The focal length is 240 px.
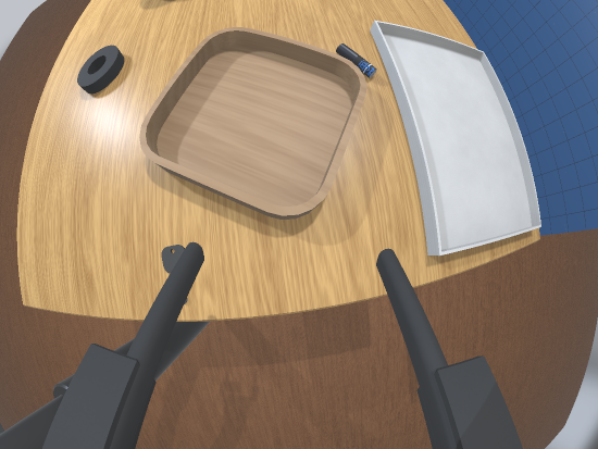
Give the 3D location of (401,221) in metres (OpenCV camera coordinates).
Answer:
(0.096, -0.002, 0.211)

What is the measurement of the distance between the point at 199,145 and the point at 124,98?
132mm

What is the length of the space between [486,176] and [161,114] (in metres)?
0.365

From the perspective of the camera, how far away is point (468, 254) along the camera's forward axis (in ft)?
0.708

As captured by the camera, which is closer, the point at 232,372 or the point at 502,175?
the point at 502,175

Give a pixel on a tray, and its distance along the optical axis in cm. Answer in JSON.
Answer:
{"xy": [257, 120], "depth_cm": 20.5}

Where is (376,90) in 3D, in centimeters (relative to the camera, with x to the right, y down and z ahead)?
(8.6, -14.4, 22.3)

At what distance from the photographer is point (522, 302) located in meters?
1.152

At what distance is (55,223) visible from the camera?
0.177 meters

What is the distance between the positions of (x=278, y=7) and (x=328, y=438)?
168.1 cm

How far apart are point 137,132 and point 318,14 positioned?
0.882 feet

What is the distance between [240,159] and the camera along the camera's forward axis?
0.656 feet

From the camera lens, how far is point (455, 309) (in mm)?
1094

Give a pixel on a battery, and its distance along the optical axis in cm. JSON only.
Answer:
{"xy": [357, 60], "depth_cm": 21.2}

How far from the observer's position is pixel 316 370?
100.4 cm

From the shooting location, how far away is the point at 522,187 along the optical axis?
0.232m

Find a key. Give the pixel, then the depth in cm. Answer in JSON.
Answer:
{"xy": [171, 258], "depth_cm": 18.7}

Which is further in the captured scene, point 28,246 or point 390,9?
point 390,9

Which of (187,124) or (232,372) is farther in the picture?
(232,372)

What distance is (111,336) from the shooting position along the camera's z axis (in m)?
0.914
